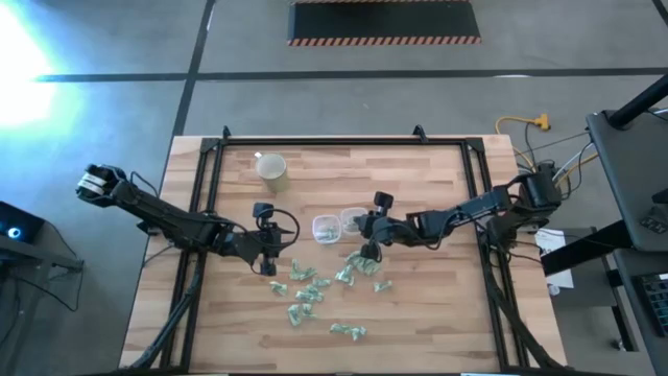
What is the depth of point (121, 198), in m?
0.691
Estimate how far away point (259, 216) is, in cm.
87.3
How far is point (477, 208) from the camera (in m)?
0.722
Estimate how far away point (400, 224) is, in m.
0.779
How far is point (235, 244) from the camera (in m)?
0.722
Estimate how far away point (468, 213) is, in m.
0.737
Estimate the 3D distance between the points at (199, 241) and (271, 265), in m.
0.190
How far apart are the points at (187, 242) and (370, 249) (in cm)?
49.9
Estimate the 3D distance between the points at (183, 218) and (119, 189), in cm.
13.9
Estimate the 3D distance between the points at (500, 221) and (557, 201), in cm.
23.0
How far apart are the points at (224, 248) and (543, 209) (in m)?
0.683
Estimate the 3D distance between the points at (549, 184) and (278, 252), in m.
0.635
